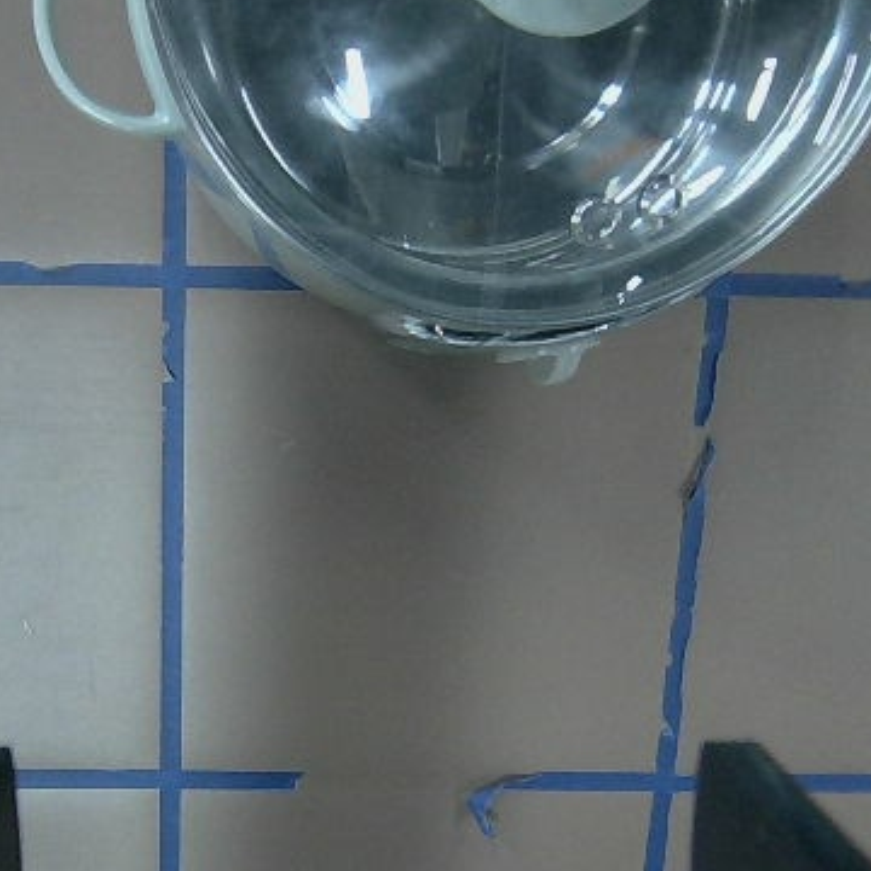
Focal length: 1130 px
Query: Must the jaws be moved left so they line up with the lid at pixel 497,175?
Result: no
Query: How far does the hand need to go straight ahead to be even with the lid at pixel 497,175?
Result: The lid at pixel 497,175: 12.1 inches.
